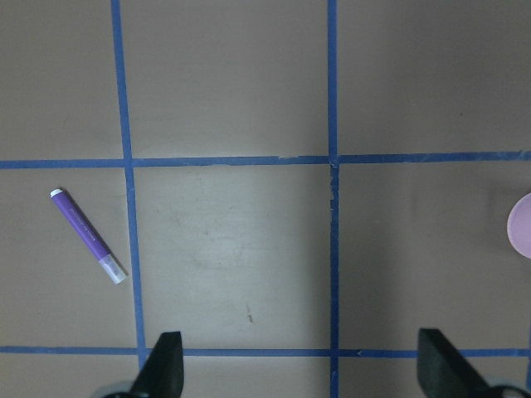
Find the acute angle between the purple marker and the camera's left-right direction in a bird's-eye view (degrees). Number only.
56
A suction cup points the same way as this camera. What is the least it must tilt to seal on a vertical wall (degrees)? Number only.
82
